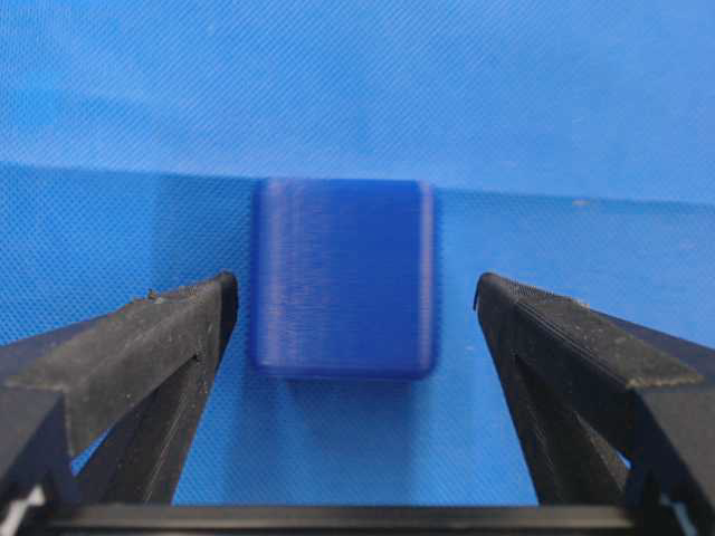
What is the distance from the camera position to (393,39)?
0.649 ft

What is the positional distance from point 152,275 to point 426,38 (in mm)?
100

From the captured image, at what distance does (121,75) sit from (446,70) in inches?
3.54

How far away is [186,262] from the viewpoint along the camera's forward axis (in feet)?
0.633

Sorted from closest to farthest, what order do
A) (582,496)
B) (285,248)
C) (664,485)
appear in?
(664,485) < (582,496) < (285,248)

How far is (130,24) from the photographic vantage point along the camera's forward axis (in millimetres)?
196

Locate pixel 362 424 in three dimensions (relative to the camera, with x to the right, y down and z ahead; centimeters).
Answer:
(0.5, 4.3, 19.1)

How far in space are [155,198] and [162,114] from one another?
0.077 feet

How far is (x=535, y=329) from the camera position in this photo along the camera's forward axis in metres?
0.124

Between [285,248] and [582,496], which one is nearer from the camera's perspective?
[582,496]

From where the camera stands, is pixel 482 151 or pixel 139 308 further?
pixel 482 151

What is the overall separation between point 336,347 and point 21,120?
0.113 meters

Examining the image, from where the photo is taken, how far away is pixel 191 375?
0.142 metres

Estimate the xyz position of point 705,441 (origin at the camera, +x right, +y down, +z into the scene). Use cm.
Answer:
(4.5, 2.2, 8.7)

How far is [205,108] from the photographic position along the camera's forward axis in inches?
7.73

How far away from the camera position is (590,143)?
19.6cm

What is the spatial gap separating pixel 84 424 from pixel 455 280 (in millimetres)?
119

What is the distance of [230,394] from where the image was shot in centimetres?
19.1

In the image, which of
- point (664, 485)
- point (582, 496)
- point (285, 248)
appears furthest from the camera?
point (285, 248)

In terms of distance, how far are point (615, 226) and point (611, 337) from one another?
92mm

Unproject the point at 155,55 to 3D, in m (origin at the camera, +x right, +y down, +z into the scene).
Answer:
(-0.052, -0.058, 0.197)

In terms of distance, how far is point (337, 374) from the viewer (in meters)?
0.153

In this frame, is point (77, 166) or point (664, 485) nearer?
point (664, 485)
